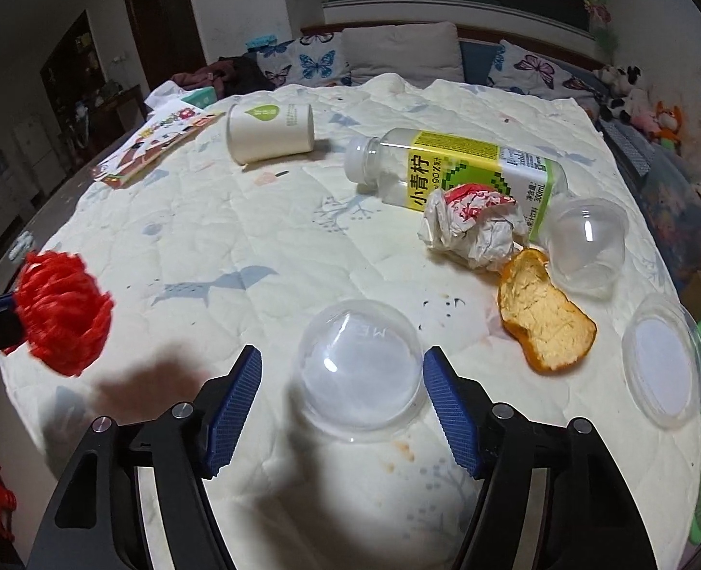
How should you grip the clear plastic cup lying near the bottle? Gently, by its sides, so it doesn't crush.
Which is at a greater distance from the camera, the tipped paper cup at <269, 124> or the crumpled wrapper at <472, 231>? the tipped paper cup
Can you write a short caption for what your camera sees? A gripper reaches over a quilted, pale cover scattered with empty containers and other litter.
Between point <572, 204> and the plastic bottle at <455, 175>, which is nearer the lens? point <572, 204>
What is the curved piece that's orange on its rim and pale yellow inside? It's a piece of citrus peel, probably from an orange.
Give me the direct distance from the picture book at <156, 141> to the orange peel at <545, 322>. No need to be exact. 615 mm
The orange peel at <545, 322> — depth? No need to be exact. 134 mm
